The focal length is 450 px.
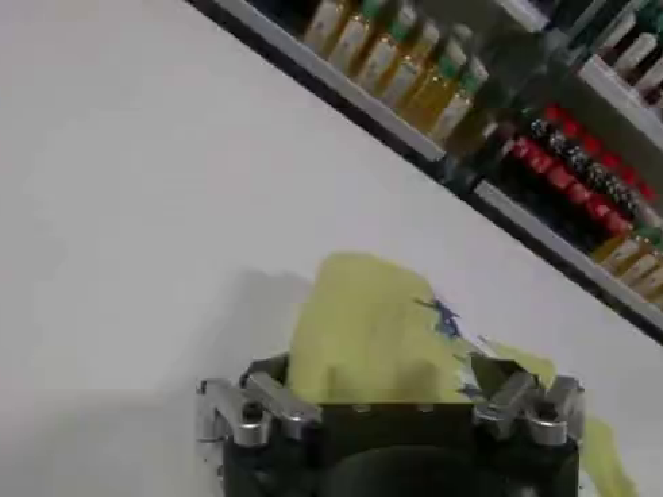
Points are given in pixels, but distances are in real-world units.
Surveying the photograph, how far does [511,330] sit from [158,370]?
33.8cm

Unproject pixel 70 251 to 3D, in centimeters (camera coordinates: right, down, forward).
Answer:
(-11.6, 0.2, 20.6)

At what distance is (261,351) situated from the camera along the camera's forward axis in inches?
8.94

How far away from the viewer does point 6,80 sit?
0.26 meters

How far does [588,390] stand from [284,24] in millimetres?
945

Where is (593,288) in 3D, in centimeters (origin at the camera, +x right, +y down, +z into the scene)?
(87.2, 13.2, 142.3)

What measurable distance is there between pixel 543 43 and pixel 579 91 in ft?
1.38

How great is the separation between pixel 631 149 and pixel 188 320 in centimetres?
155.4

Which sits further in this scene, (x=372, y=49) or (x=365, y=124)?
(x=365, y=124)

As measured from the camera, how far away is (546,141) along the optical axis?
3.538 feet

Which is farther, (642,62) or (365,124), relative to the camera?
(365,124)

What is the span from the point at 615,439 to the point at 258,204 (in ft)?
1.23

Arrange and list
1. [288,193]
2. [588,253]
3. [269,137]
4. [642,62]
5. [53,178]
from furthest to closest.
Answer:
[588,253] > [642,62] > [269,137] > [288,193] > [53,178]

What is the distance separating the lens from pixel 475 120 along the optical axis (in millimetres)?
1027

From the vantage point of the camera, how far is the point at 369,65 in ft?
3.41

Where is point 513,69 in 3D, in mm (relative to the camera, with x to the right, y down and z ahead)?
(417, -409, 995)

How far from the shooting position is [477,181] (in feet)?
3.40

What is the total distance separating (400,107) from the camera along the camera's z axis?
1082 mm

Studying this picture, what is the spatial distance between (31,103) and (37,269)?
0.13 m

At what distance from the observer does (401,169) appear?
571mm

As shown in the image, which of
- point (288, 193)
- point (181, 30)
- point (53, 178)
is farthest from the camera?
point (181, 30)

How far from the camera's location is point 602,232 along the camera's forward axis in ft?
3.86

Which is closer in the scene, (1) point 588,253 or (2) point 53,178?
(2) point 53,178
